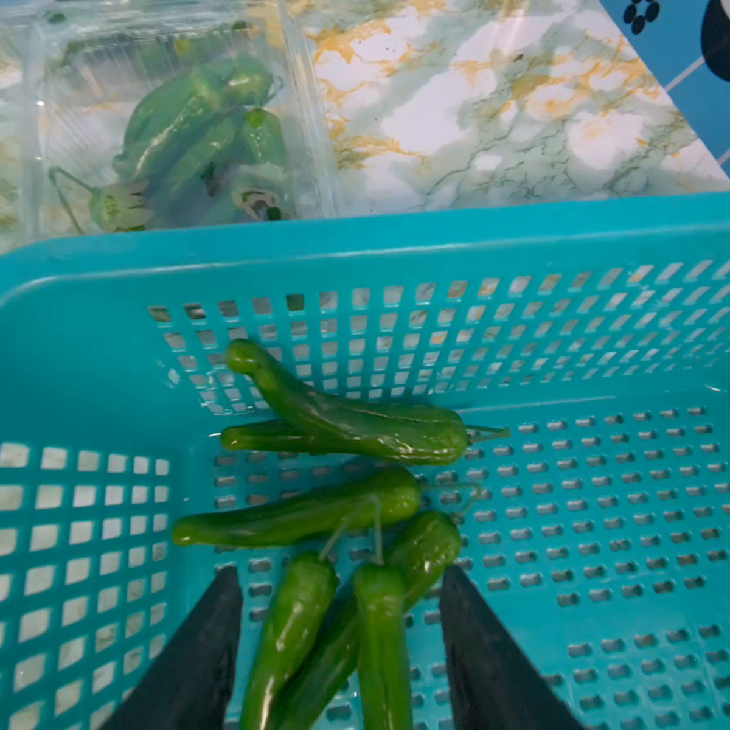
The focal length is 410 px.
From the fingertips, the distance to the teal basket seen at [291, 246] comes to 8.2 cm.
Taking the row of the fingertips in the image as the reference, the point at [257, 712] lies below it.
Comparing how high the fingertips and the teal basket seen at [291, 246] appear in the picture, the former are lower.
